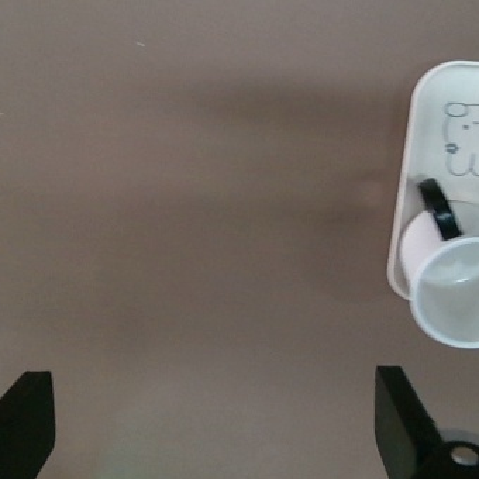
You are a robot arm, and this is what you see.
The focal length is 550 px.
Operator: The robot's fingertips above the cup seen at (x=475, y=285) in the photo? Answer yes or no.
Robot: no
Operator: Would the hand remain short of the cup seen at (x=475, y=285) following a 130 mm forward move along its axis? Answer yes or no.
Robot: yes
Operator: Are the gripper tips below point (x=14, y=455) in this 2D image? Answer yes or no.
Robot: no
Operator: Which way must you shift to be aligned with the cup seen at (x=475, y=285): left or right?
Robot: right
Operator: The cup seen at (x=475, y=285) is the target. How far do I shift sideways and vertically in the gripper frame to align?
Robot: 209 mm right, 65 mm down
